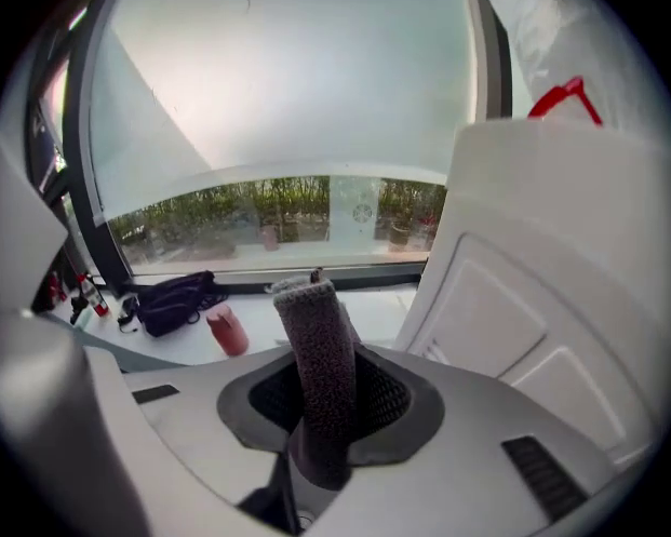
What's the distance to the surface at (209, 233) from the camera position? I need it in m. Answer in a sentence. In camera coordinates, the surface at (209, 233) has a depth of 0.581 m.
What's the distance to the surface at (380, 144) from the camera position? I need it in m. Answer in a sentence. In camera coordinates, the surface at (380, 144) has a depth of 0.428 m.
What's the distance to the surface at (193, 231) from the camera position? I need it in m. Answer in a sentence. In camera coordinates, the surface at (193, 231) has a depth of 0.562 m.
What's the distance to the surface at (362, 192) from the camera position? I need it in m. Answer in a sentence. In camera coordinates, the surface at (362, 192) has a depth of 0.582 m.
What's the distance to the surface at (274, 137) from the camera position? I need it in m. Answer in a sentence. In camera coordinates, the surface at (274, 137) has a depth of 0.379 m.
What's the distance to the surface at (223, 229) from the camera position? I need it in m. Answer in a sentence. In camera coordinates, the surface at (223, 229) has a depth of 0.583 m.
